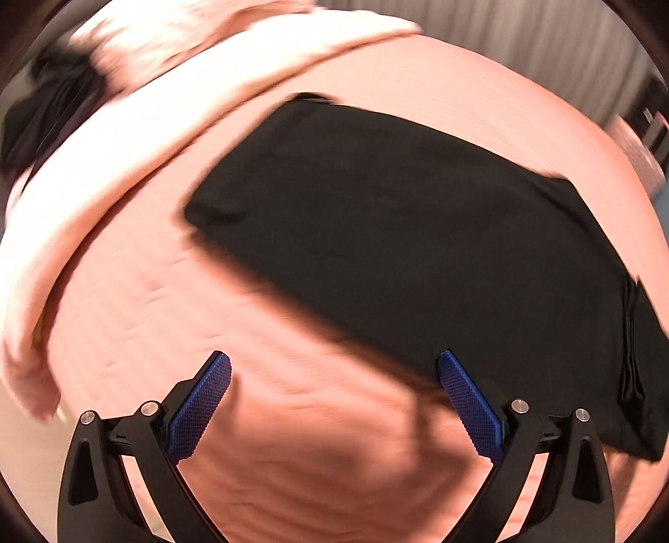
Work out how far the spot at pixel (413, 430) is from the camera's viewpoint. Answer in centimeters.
It's about 12.6 cm away.
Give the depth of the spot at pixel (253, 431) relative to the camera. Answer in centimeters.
I'd say 12.2 cm.
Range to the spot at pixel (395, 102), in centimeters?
Close to 29.8 cm.
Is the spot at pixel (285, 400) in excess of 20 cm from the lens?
Nope.
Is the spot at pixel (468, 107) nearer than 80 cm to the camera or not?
Yep.
